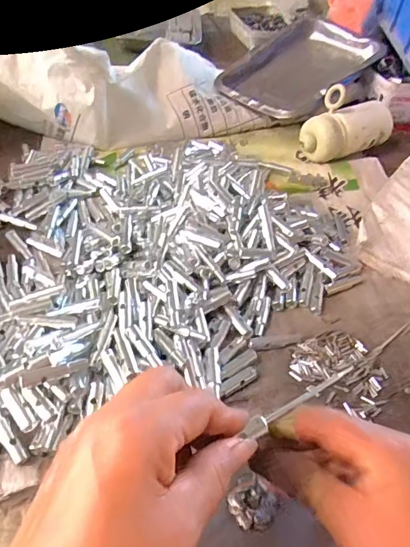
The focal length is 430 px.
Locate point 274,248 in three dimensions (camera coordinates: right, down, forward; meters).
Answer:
(0.075, -0.027, 0.475)

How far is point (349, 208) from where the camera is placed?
581mm

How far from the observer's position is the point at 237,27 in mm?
985

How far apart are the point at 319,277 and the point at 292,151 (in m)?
0.28

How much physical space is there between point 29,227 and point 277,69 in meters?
0.53

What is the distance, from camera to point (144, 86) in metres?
0.66

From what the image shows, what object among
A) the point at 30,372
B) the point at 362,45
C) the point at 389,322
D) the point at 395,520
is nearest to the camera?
the point at 395,520

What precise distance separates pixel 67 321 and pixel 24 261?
0.12 m

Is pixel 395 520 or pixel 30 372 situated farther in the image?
pixel 30 372

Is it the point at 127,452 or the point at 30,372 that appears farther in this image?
the point at 30,372

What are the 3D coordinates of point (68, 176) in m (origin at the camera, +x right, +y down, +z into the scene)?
(-0.181, -0.128, 0.577)

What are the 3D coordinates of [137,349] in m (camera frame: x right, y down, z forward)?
(-0.056, 0.063, 0.360)

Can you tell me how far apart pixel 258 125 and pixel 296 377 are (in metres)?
0.45

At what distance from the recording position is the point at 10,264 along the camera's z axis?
471 millimetres

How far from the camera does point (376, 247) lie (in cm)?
52.3

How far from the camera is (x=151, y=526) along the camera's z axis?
0.568 feet

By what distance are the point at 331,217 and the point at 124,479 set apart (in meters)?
0.46

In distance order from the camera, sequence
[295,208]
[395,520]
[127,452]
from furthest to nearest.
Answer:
[295,208], [395,520], [127,452]

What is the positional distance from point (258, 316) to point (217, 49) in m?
0.81

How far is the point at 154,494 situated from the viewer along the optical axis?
17.7 cm

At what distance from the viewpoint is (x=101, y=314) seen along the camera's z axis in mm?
405

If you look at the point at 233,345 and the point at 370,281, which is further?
the point at 370,281

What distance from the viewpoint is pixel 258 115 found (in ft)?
2.26
